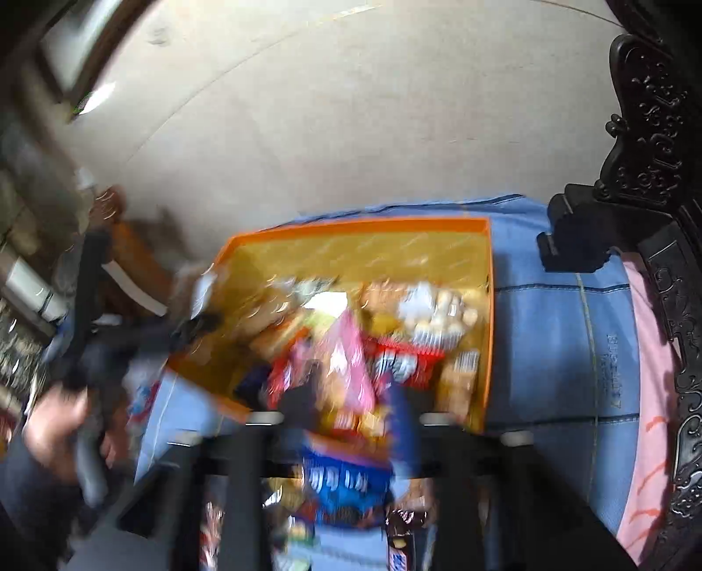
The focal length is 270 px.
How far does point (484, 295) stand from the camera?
29.5cm

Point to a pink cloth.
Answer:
(649, 352)

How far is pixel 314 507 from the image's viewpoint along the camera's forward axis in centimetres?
18.8

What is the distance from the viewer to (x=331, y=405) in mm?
212

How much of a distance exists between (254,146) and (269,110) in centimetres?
7.1

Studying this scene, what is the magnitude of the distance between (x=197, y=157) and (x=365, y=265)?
36.1 centimetres

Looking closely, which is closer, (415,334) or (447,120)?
(415,334)

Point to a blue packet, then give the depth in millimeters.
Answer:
[347, 479], 203 millimeters

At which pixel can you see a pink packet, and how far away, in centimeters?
[347, 365], 21.1 centimeters

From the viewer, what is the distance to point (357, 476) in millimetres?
207

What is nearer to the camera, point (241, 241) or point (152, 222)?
point (241, 241)

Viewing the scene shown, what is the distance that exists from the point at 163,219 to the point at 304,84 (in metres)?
0.540

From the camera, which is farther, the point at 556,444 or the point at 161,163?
the point at 161,163

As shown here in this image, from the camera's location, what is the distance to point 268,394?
267mm

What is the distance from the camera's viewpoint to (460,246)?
0.260m

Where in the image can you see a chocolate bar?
[401, 540]

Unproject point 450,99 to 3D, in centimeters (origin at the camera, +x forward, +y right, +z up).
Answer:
(22.9, 11.1, 22.5)

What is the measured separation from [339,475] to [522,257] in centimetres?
33.7

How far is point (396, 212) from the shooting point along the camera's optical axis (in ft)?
1.277

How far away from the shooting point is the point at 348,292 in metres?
0.368

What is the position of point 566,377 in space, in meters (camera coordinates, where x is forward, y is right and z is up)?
(0.212, 0.229, -0.084)
